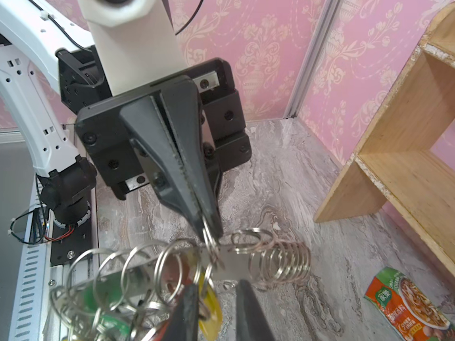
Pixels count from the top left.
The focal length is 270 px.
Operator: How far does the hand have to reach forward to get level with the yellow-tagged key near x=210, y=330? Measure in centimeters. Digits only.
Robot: 1.4
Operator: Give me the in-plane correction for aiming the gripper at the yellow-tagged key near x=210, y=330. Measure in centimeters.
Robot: left 0.2, down 4.3
